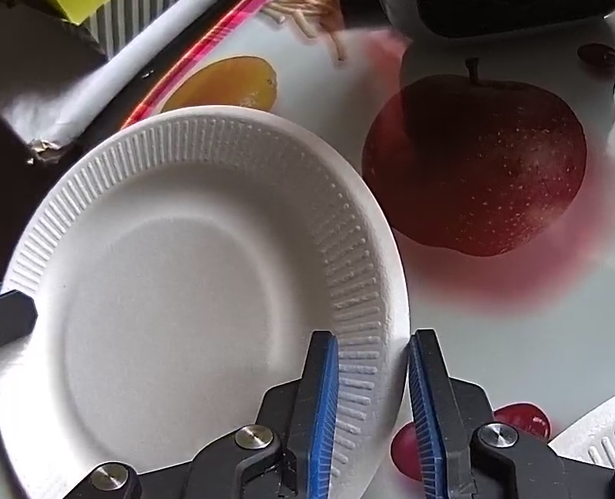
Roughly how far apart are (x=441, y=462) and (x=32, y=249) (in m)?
0.186

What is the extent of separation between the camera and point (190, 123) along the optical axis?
179mm

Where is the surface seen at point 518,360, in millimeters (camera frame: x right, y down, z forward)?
(60, 33, 126)

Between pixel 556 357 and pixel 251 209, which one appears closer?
pixel 556 357

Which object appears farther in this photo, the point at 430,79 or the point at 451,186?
the point at 430,79

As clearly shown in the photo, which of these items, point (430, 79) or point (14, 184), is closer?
point (430, 79)

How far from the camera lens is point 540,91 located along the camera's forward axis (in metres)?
0.163

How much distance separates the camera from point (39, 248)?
186 mm

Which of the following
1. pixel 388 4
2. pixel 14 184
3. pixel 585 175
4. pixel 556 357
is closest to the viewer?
pixel 556 357

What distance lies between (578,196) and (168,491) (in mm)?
147

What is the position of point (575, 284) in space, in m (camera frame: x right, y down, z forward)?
(0.082, 0.012, 0.128)

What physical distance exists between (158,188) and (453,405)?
0.144 metres

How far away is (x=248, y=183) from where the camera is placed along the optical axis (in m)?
0.173

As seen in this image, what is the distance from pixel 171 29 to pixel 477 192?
0.855 feet

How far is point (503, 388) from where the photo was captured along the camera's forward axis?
0.124 m

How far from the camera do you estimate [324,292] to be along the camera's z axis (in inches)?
5.80

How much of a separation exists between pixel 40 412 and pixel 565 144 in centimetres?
22.5

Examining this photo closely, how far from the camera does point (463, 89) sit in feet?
0.575

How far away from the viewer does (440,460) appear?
0.244 feet

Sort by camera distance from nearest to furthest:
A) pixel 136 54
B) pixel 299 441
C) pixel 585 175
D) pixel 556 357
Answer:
1. pixel 299 441
2. pixel 556 357
3. pixel 585 175
4. pixel 136 54

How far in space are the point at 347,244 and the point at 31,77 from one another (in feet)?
1.152

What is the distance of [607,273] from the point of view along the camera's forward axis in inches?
4.95

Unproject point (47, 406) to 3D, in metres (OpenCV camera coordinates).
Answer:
(-0.105, 0.063, 0.162)
